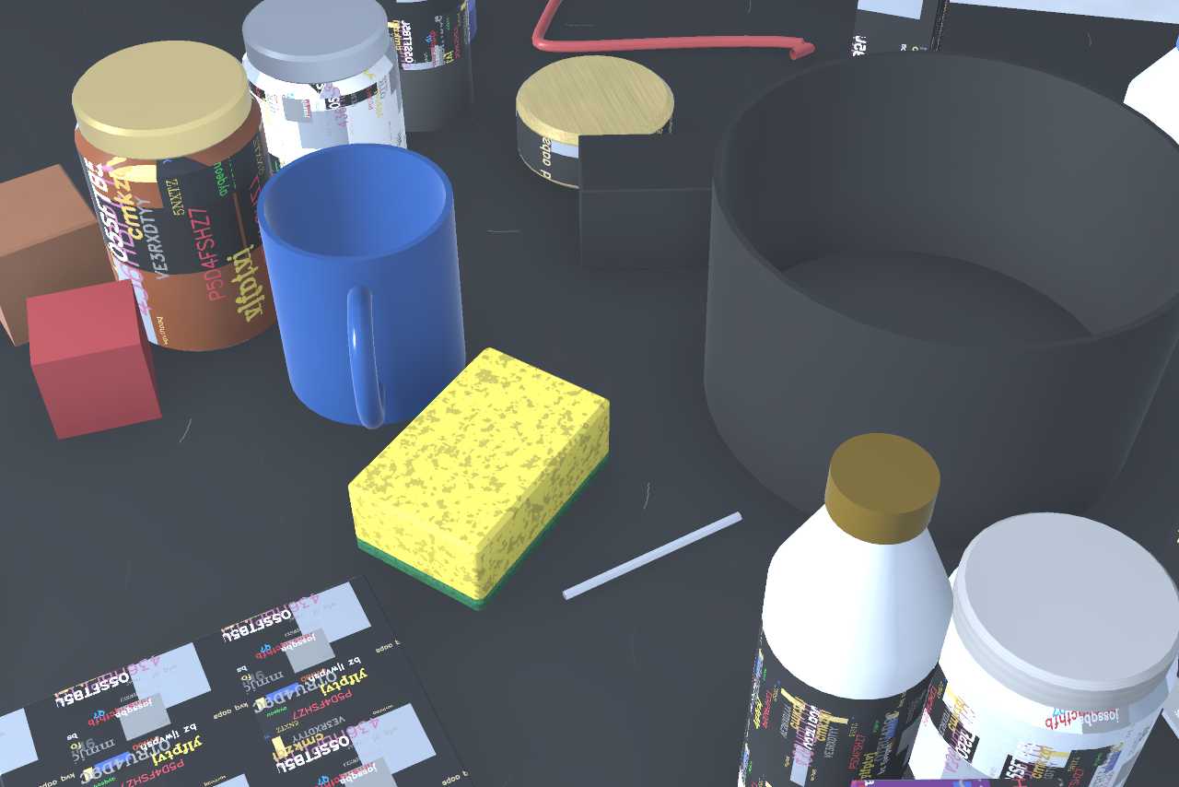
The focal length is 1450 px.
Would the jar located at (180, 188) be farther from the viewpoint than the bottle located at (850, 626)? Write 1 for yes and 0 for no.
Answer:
1
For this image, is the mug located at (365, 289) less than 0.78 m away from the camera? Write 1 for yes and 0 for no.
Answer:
1
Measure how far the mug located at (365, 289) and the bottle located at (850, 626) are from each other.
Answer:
about 0.266 m
